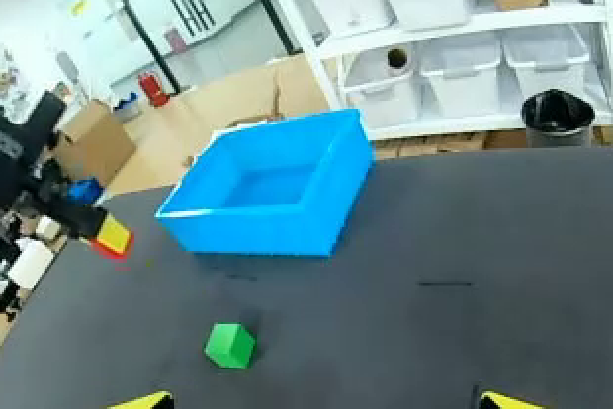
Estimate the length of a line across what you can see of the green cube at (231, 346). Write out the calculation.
Actual span: about 4.5 cm
Endpoints: (204, 346), (254, 346)
Span in the image = 254 - 204 = 50 px
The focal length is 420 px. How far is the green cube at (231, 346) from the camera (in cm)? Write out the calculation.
Depth = focal length * actual span / span in the image = 420 * 4.5 / 50 = 37.8 cm
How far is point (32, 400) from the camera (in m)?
0.446
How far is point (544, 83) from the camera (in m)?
1.253
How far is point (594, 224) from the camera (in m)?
0.317
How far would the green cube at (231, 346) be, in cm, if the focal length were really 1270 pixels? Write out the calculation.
Depth = focal length * actual span / span in the image = 1270 * 4.5 / 50 = 114.3 cm
